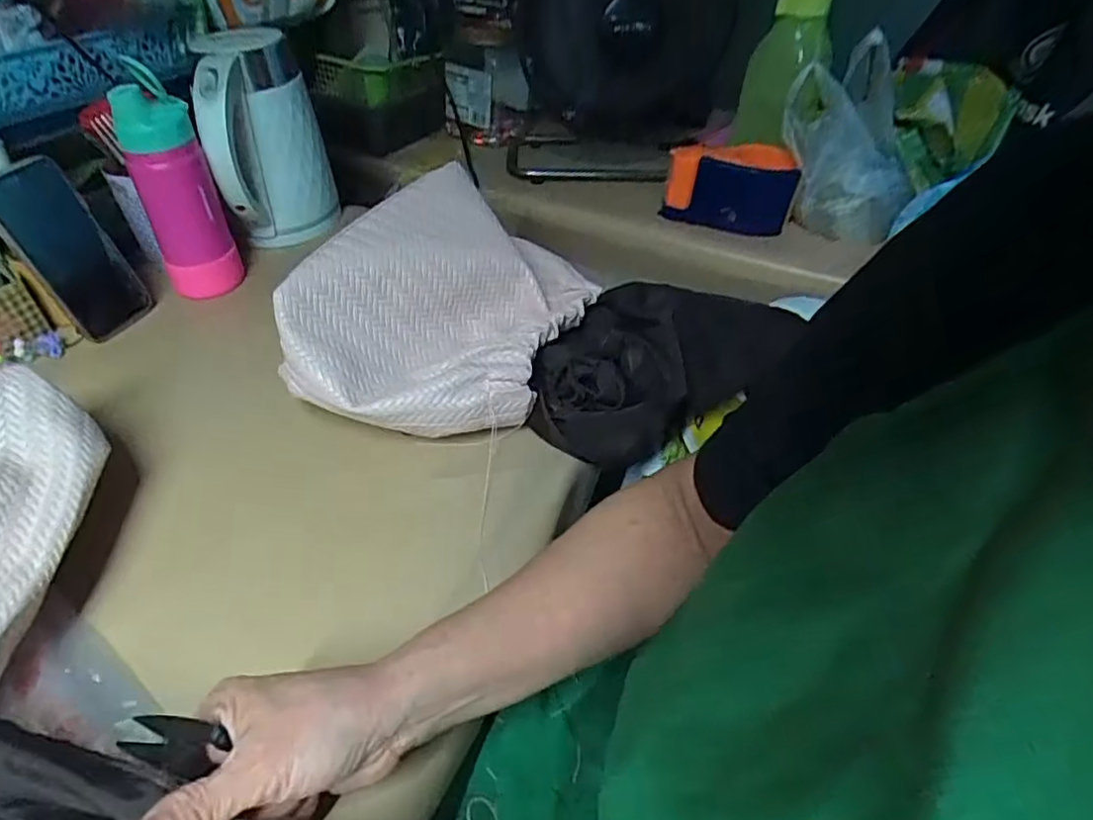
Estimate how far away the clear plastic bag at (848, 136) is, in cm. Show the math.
Opposite edges: (850, 54), (882, 242)
Real size ≈ 22.4 cm
Size in the image = √((882 − 850)² + (242 − 54)²) = 191 px
Focal length ≈ 630 px
Distance = focal length × real size ÷ size in the image = 630 × 22.4 ÷ 191 = 73.9 cm
